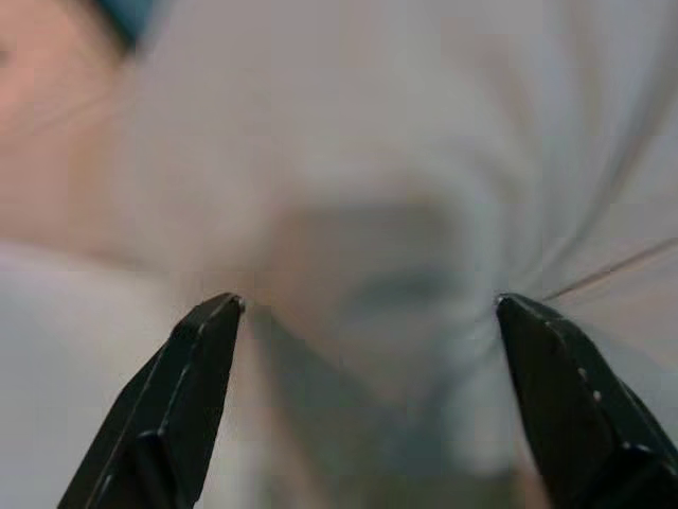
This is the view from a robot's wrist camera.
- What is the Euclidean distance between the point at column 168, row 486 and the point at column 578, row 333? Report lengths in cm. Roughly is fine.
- 8 cm
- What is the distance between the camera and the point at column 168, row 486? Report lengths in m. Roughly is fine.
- 0.07 m
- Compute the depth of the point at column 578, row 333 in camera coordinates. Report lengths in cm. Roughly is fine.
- 8 cm
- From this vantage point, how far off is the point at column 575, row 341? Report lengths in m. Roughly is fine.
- 0.08 m
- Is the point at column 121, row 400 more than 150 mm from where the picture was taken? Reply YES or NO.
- NO
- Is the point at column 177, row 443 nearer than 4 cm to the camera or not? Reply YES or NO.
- NO
